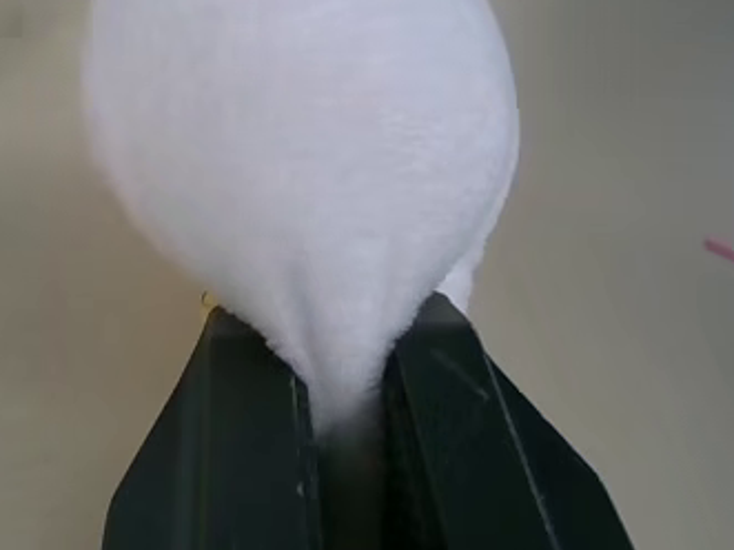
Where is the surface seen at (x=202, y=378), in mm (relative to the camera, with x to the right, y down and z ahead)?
(-13, 8, 68)

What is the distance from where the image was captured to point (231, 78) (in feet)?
0.252

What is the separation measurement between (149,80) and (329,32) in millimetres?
17

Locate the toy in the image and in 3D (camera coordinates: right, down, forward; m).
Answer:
(304,103), at (-0.005, -0.015, 0.077)

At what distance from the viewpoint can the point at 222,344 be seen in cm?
7.1

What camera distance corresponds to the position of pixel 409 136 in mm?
79

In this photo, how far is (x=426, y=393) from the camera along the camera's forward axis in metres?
0.069

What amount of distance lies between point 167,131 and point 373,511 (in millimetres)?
37

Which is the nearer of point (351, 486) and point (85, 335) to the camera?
point (351, 486)

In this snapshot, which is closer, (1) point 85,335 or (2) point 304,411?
(2) point 304,411

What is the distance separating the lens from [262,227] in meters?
0.074

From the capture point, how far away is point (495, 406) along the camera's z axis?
69 mm

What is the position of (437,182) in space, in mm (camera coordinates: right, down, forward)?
(6, -8, 80)

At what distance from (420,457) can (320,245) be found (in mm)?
19

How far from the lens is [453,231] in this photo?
0.081m

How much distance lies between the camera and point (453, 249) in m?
0.081

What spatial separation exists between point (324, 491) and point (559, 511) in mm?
18

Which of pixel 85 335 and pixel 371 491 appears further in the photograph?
pixel 85 335
